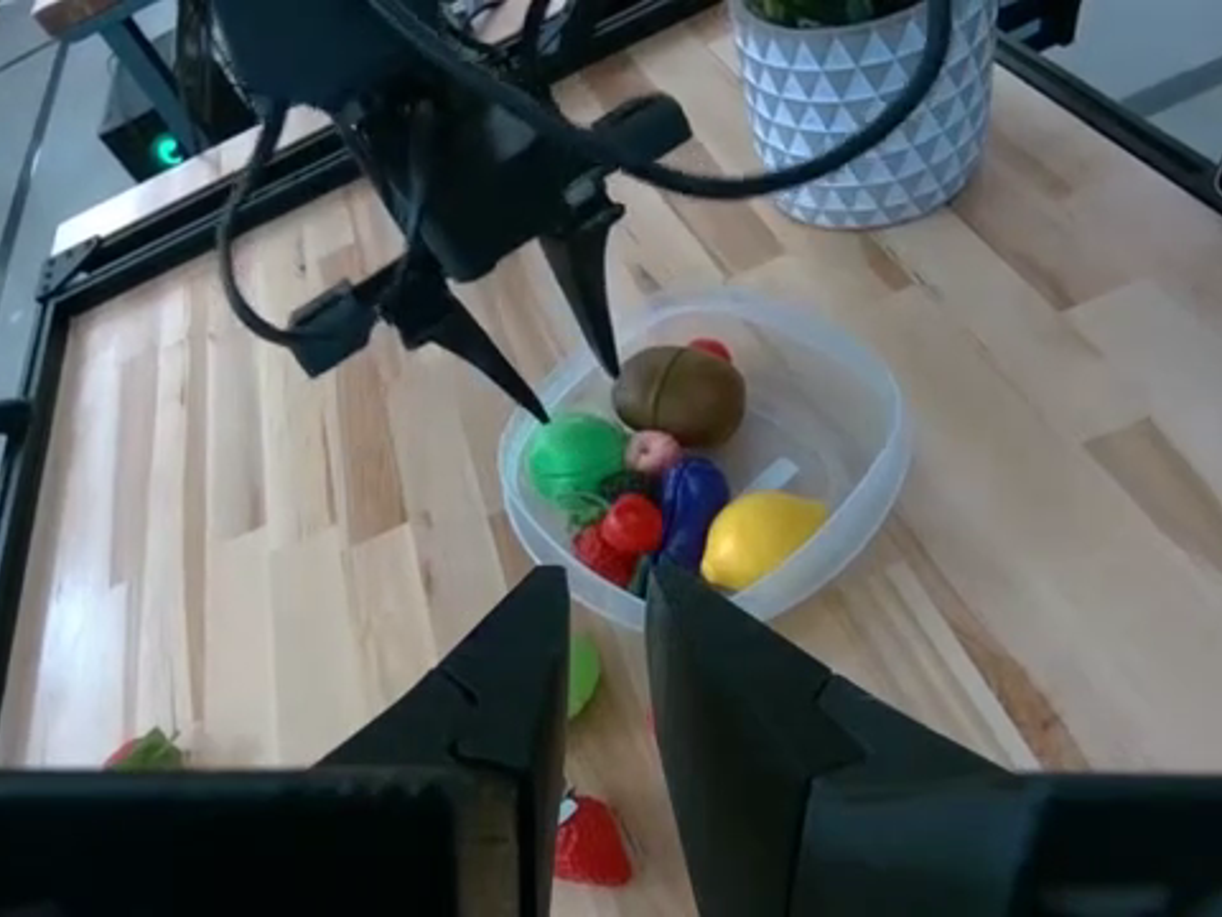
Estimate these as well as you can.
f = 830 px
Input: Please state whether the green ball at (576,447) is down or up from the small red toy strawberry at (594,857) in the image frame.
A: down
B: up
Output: B: up
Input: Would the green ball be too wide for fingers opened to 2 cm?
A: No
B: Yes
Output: B: Yes
